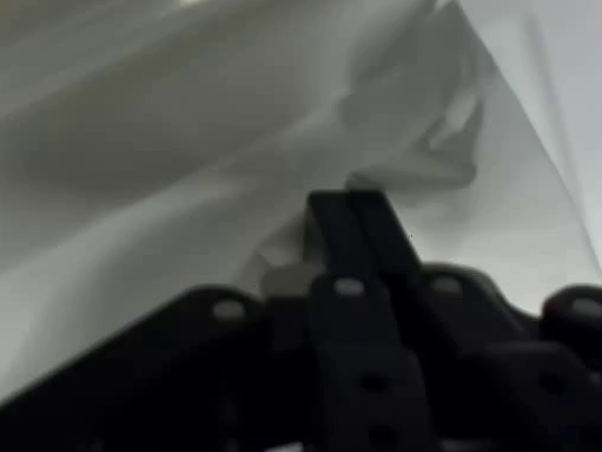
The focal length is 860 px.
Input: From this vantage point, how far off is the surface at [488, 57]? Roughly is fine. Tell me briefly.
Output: The depth is 7 inches.
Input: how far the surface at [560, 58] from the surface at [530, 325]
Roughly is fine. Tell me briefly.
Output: Looks like 4 inches.
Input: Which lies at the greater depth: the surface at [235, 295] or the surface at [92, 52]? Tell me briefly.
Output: The surface at [92, 52], by depth.
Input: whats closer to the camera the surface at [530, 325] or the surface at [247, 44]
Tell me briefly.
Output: The surface at [530, 325] is nearer the lens.
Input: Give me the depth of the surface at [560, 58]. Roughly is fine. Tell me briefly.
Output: The camera is 8 inches from the surface at [560, 58].
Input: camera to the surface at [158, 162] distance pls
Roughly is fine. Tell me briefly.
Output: The depth is 7 inches.
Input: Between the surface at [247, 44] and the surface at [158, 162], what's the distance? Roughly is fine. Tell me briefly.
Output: Best guess: 1 inch.
